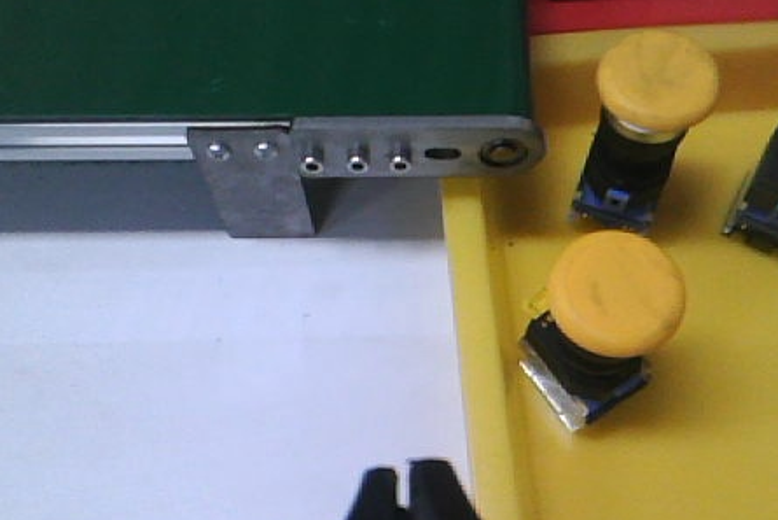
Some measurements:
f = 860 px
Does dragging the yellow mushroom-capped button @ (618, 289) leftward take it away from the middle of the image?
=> no
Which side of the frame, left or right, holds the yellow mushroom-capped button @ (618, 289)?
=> right
